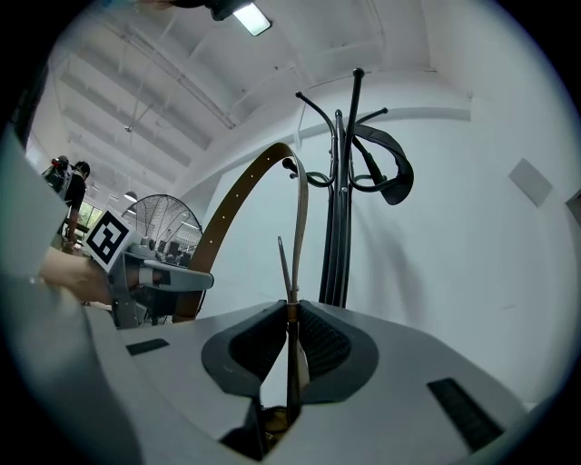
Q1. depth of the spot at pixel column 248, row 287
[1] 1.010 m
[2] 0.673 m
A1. 2

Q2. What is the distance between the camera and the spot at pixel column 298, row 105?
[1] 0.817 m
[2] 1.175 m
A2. 2

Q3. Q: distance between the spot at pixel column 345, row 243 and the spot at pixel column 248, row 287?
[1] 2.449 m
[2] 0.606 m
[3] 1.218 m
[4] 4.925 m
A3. 2

